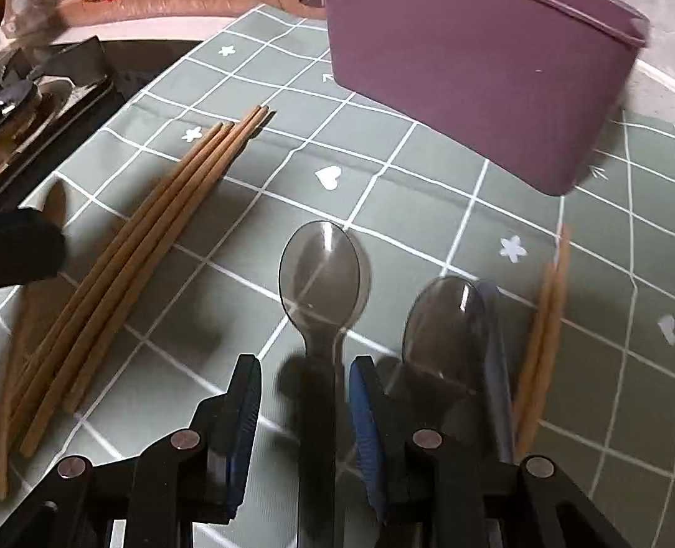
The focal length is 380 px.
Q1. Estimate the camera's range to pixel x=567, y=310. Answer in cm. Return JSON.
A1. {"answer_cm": 15.1}

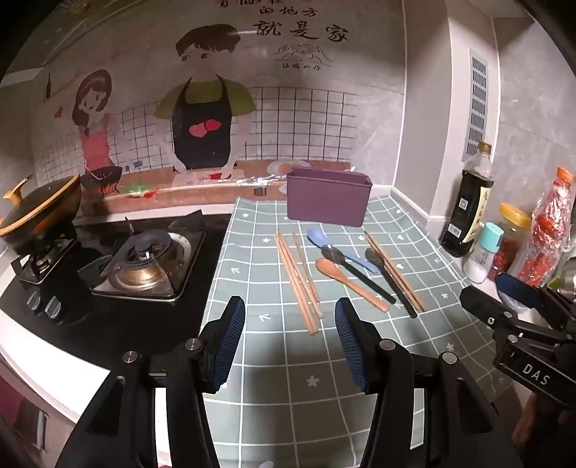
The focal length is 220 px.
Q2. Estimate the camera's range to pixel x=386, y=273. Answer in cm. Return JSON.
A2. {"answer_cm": 35.7}

